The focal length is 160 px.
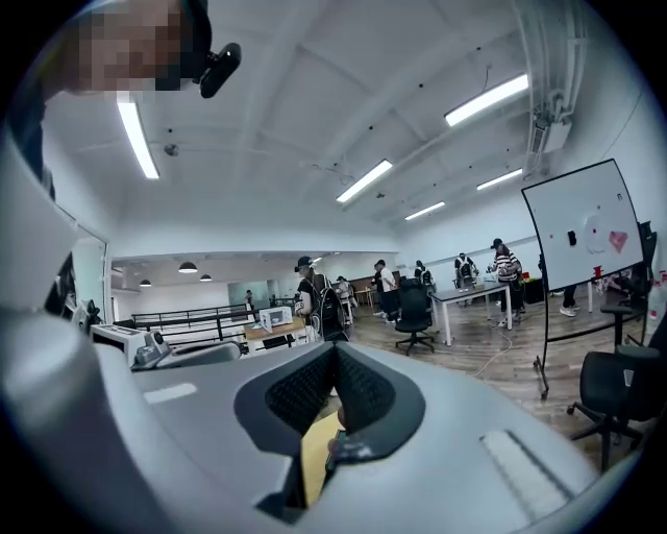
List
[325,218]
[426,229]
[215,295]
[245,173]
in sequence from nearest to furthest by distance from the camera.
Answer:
[245,173], [325,218], [426,229], [215,295]

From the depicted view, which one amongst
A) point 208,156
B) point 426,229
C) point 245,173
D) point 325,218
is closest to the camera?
point 208,156

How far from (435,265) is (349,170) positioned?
4.078 meters

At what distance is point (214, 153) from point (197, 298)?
20.865ft

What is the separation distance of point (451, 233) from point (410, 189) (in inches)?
80.33

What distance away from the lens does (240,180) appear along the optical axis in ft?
9.254

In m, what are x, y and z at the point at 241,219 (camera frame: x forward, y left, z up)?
(2.949, 1.990, 0.970)

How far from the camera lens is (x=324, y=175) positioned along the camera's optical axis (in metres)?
3.110

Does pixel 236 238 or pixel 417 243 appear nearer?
pixel 236 238

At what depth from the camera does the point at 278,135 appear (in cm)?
203.5

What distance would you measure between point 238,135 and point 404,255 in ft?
19.336

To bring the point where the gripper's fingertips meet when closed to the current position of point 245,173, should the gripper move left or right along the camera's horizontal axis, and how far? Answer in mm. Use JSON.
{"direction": "left", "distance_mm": 1825}

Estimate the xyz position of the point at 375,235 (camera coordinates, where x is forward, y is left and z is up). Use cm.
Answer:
(510.9, -132.0, 101.9)

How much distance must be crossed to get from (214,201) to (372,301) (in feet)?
20.352

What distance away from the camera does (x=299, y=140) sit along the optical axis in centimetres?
222.6

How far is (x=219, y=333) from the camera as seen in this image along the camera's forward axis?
2.317 metres

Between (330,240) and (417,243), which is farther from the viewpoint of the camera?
(417,243)

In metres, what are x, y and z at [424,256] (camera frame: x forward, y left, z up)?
(5.066, -3.086, 0.338)

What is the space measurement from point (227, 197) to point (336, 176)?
7.928 ft

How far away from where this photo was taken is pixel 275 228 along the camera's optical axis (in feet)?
10.942

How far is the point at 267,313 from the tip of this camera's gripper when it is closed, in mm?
2050

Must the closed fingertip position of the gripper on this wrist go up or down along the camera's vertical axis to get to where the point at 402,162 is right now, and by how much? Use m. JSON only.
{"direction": "up", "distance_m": 2.071}

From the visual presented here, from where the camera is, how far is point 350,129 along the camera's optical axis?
1.992 meters

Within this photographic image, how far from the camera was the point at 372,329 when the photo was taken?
3.598 meters

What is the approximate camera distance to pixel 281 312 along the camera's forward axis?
2.254m

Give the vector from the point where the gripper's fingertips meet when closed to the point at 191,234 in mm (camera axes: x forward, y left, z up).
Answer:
(2227, 2736, 652)

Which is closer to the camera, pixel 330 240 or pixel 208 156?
pixel 208 156
